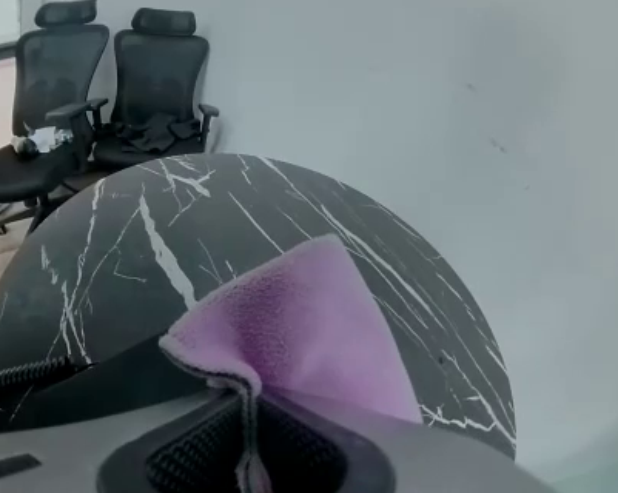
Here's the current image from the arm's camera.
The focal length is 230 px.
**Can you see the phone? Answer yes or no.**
no

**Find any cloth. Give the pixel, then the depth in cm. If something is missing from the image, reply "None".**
[295, 321], 11 centimeters

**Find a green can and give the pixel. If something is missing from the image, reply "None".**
None

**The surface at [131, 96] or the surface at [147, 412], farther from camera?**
the surface at [131, 96]

